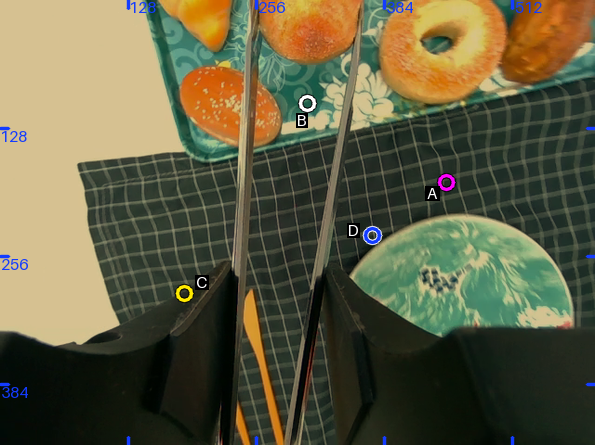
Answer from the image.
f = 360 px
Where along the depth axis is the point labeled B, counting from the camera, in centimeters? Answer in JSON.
{"result_cm": 31.3}
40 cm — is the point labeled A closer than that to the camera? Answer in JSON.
{"result": true}
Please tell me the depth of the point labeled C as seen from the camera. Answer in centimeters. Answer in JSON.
{"result_cm": 10.7}
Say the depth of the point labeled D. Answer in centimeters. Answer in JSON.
{"result_cm": 32.2}
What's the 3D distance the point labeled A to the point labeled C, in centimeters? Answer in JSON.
{"result_cm": 26.8}
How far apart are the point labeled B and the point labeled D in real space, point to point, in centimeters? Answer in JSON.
{"result_cm": 12.8}
